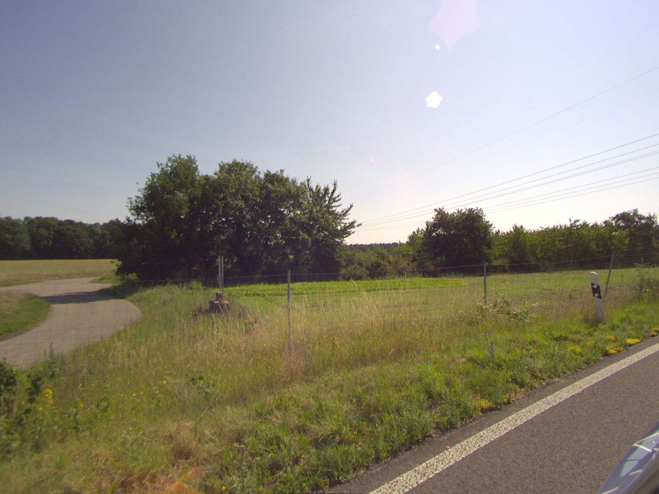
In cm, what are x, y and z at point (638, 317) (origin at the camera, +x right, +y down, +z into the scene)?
(573, 125, 776)

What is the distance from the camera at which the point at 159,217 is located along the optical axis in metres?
25.1

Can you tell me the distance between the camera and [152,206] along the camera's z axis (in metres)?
26.5

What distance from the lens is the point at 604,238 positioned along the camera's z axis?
53.8 meters

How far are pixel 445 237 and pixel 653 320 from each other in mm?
37913

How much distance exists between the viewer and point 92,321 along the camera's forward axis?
14.7m

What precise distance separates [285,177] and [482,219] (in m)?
24.6

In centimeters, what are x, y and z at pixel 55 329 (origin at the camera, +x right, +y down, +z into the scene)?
(-891, 260, 1307)

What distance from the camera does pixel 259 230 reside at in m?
27.4

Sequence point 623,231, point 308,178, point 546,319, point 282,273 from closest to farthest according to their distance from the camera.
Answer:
point 546,319 < point 282,273 < point 308,178 < point 623,231

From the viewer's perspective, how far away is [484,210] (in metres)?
45.4

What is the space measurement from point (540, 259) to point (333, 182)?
26.9 m

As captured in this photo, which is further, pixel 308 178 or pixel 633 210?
pixel 633 210

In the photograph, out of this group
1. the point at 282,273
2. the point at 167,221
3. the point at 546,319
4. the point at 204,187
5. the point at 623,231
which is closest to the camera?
the point at 546,319

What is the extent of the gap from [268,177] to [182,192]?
27.6ft

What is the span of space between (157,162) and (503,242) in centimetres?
4147

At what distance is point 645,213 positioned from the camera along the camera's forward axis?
58.6m

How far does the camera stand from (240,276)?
96.0 feet

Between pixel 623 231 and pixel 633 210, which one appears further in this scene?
pixel 633 210

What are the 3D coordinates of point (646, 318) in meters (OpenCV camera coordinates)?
(5.84, 1.26, 7.74)

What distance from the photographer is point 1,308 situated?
15.3 metres

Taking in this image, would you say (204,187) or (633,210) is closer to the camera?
(204,187)

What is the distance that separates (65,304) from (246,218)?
12213 mm
